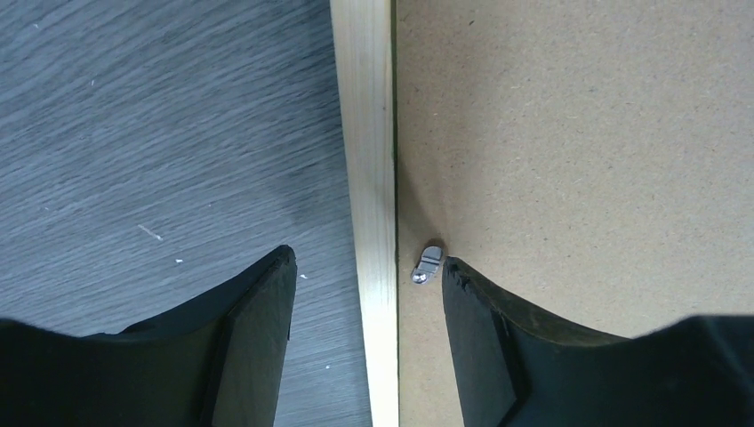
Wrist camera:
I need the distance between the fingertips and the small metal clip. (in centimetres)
3
